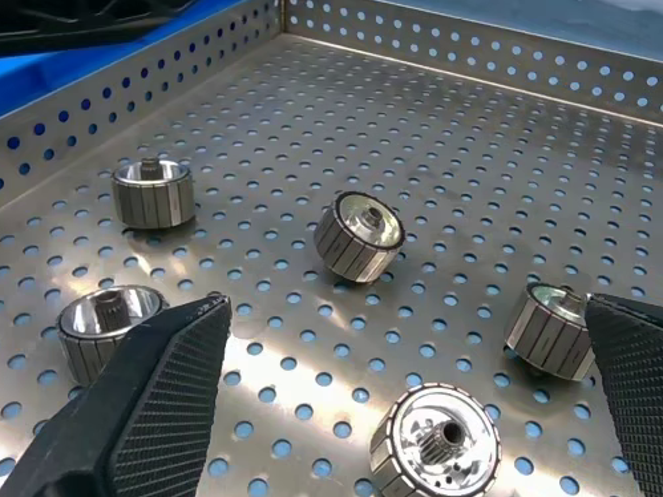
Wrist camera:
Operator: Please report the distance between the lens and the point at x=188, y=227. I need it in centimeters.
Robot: 27.5 cm
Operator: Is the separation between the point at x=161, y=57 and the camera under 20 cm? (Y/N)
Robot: N
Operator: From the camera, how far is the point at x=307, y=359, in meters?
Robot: 0.218 m
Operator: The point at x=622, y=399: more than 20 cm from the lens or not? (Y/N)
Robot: N
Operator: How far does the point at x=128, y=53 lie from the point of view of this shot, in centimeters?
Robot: 32.7 cm
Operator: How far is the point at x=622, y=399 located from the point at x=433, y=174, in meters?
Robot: 0.244 m
